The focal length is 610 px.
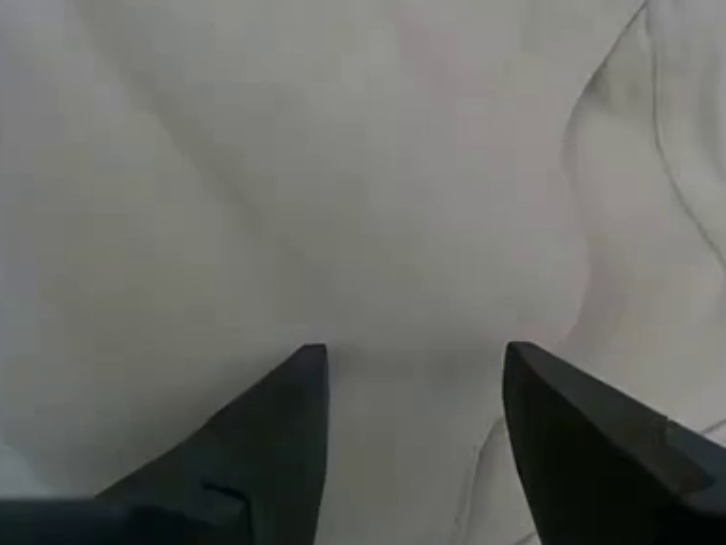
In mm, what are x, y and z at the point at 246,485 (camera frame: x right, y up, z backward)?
(-11, -21, -59)

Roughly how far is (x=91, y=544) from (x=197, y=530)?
0.042 feet

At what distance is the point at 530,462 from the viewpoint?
0.099m

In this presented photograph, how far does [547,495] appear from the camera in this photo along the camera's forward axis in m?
0.092

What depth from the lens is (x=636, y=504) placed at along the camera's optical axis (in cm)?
6.7

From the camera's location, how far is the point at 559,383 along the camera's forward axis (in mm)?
86

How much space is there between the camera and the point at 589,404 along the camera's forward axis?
0.078 m

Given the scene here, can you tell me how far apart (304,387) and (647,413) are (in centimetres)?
4.4

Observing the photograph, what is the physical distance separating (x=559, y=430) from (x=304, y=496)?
3.6cm

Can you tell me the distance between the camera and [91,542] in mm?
34

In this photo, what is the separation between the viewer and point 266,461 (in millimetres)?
65

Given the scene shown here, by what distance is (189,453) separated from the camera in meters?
0.066

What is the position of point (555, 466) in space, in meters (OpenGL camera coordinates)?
(0.028, -0.028, -0.088)

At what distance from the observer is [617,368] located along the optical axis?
0.157 m

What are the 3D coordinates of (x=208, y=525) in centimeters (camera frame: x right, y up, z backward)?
(-1.2, -2.0, -4.9)
